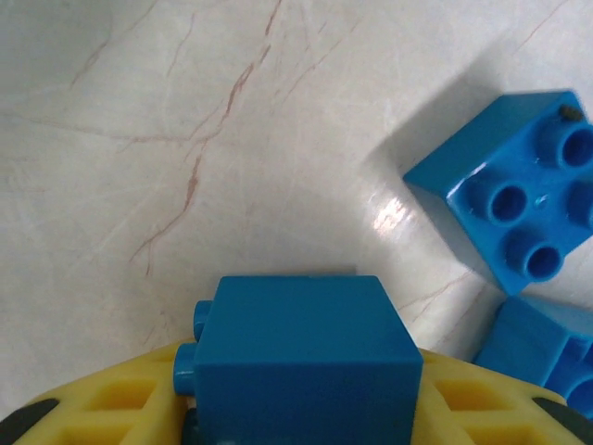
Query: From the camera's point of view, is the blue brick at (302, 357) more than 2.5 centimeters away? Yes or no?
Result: Yes.
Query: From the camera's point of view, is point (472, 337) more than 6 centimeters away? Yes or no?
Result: Yes.
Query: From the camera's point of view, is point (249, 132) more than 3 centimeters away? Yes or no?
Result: Yes.
